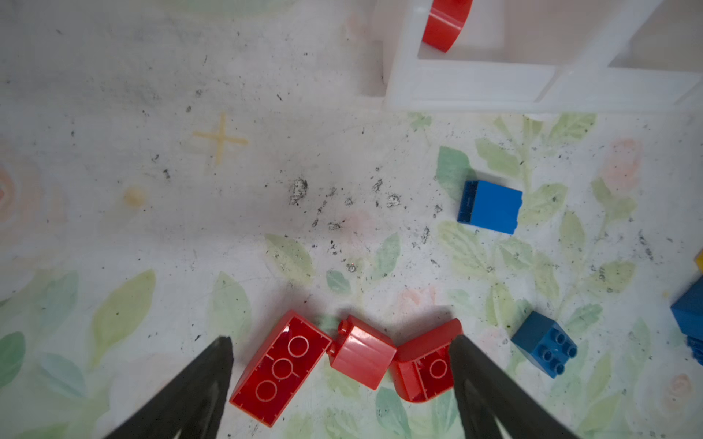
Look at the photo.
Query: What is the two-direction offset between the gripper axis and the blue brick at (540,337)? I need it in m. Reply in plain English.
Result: The alignment correction needed for the blue brick at (540,337) in the gripper's frame is 0.152 m right and 0.078 m down.
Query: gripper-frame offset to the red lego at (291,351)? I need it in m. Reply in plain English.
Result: In the end effector's own frame, reaching the red lego at (291,351) takes a move of 0.033 m left, 0.055 m down and 0.040 m forward.
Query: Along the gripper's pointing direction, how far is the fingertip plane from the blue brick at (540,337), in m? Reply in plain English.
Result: Along the gripper's pointing direction, the blue brick at (540,337) lies ahead of the fingertips by 0.066 m.
